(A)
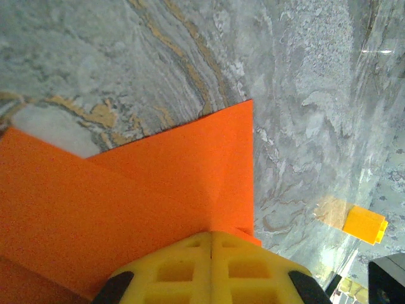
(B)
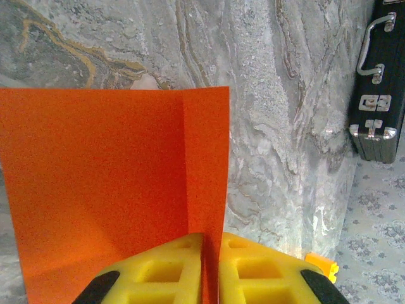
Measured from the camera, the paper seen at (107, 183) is 0.115 meters away.
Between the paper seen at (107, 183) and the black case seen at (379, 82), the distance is 0.451 meters.
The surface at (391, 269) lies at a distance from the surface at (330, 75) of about 0.504 meters.
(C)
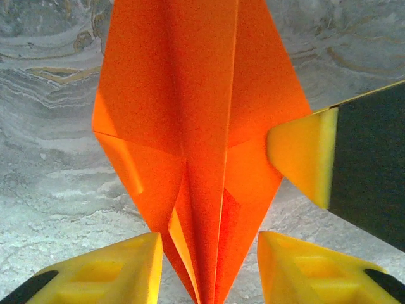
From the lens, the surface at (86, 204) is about 0.123 meters away.
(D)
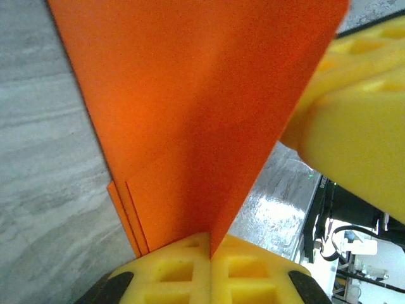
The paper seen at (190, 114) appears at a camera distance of 0.075 meters.
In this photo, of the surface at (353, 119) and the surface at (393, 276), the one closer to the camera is the surface at (353, 119).
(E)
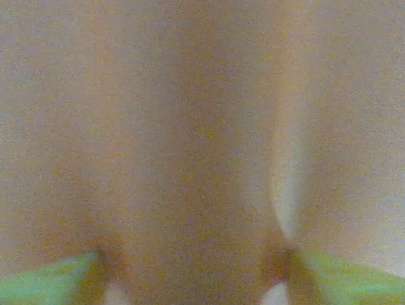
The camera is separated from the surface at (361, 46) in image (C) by 0.135 meters.
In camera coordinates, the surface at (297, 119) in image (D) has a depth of 0.055 meters.
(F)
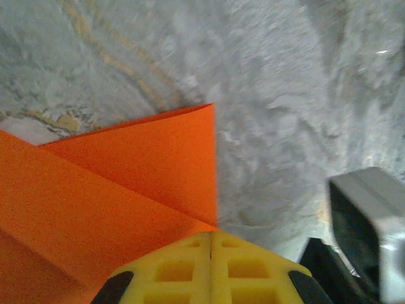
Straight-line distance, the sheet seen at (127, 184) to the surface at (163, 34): 0.051 meters.
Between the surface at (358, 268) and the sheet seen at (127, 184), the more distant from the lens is the surface at (358, 268).
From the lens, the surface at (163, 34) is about 0.081 meters away.
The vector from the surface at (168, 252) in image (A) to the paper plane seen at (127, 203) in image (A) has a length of 0.022 meters.
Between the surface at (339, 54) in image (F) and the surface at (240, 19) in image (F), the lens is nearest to the surface at (240, 19) in image (F).
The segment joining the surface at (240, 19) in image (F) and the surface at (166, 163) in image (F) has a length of 0.067 meters.
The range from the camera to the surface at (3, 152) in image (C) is 0.114 meters.
